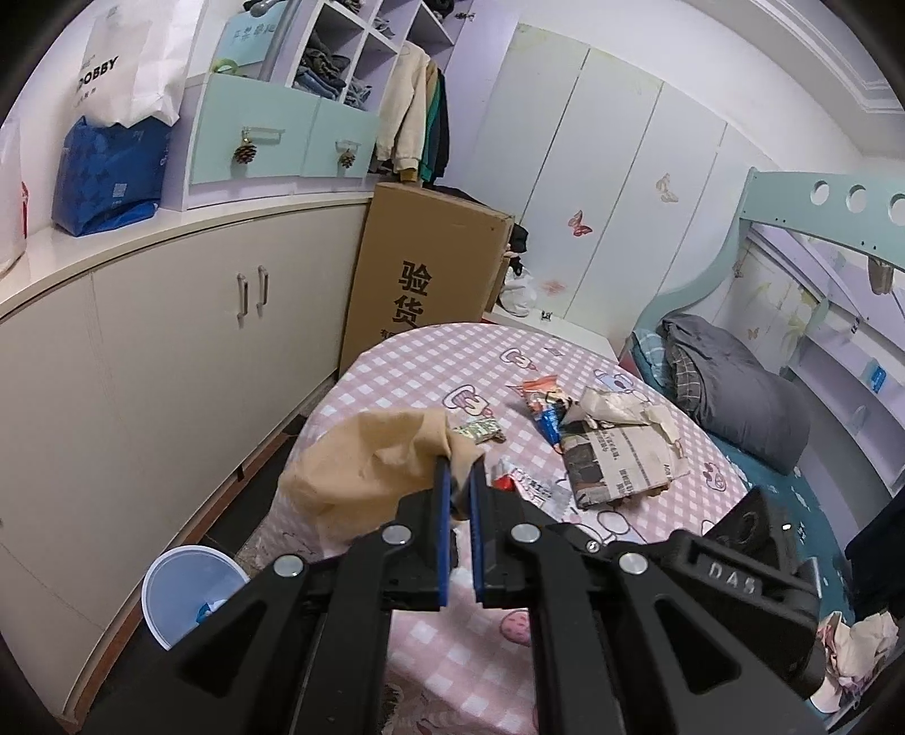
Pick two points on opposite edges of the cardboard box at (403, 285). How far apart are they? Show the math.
Actual span ~ 47.1 cm
Endpoints: (353, 275), (489, 303)
Span in the image = sqrt((489 - 353)**2 + (303 - 275)**2) = 139 px
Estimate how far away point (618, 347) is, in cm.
175.7
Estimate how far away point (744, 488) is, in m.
0.37
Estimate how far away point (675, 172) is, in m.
1.24
